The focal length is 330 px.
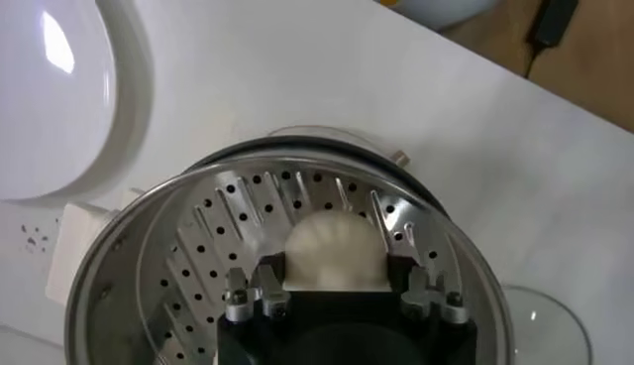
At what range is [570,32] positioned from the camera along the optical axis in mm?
1008

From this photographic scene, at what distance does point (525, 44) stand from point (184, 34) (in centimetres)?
104.4

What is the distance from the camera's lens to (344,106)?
37.8cm

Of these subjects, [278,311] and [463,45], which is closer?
[278,311]

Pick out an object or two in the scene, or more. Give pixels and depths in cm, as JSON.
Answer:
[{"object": "perforated tray", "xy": [203, 239], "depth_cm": 27.3}, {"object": "steamed baozi", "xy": [336, 248], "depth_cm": 23.2}]

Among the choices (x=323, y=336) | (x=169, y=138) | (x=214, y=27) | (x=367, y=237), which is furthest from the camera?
(x=169, y=138)

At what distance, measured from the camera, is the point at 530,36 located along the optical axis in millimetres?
997

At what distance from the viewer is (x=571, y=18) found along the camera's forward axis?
96.4 cm

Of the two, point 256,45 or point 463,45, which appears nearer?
point 256,45

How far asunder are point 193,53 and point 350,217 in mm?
270

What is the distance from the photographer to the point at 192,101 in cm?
38.2

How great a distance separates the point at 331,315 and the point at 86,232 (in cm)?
18.1

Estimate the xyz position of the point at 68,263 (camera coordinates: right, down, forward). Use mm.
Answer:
(-177, 54, 229)

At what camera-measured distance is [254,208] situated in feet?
0.865

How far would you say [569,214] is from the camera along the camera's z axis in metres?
0.402

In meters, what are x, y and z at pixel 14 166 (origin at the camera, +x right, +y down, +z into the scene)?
(-0.377, -0.025, 0.402)

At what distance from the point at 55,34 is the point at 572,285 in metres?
0.691

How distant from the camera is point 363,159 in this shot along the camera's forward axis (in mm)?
197
